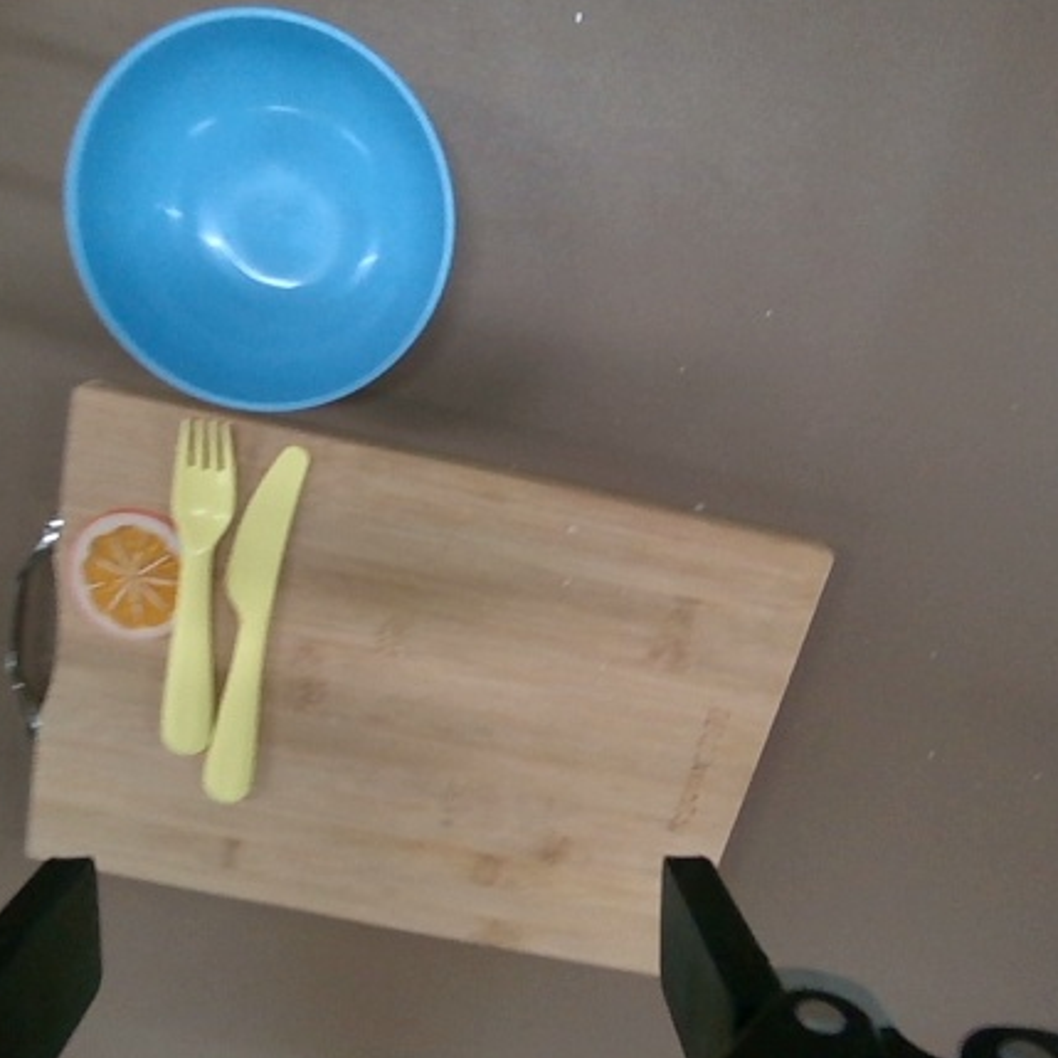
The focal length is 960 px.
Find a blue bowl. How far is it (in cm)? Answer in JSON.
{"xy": [262, 208], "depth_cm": 36.5}
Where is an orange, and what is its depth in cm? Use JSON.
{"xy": [124, 561], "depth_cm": 40.9}
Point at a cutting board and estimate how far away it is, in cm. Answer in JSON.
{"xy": [524, 679], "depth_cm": 43.0}
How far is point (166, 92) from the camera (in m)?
0.33
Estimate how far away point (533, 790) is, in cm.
44.8
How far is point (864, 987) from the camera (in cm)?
50.1
